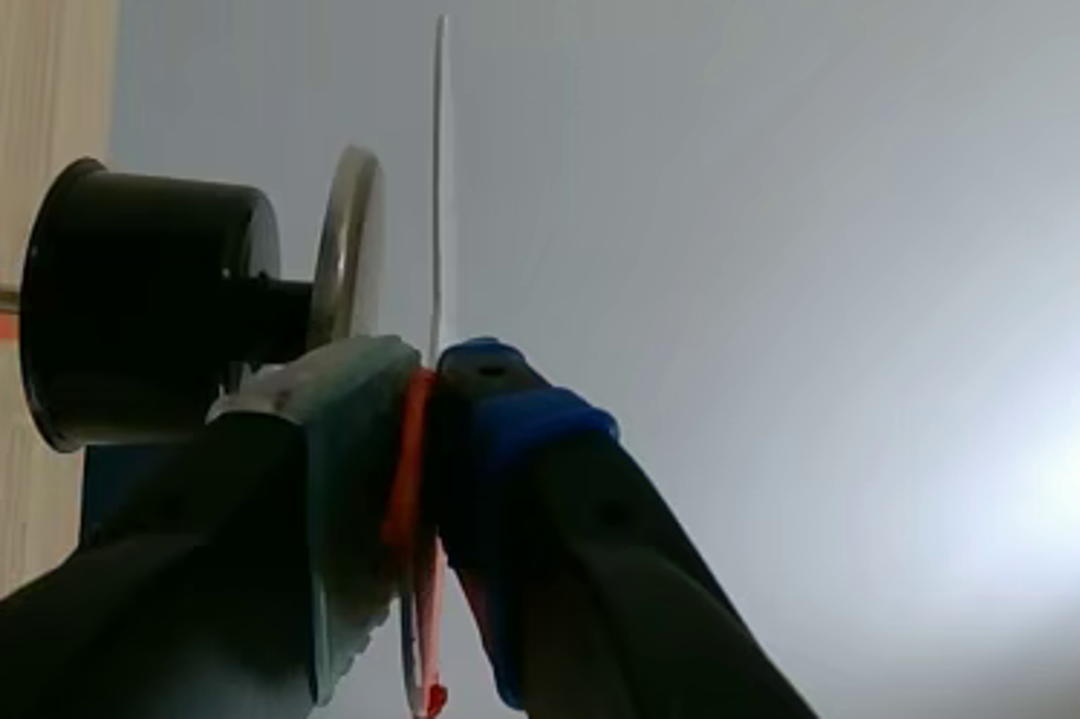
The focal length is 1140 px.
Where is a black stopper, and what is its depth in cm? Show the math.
Pixel: (154, 347)
Opposite edges: (21, 307), (310, 307)
Size in the image = 310 − 21 = 289 px
Physical size ≈ 3.5 cm
Depth = focal length × physical size / size in the image = 1140 × 3.5 / 289 = 13.8 cm
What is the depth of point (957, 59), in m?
1.17
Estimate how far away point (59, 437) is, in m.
0.15
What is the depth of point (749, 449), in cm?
175.4
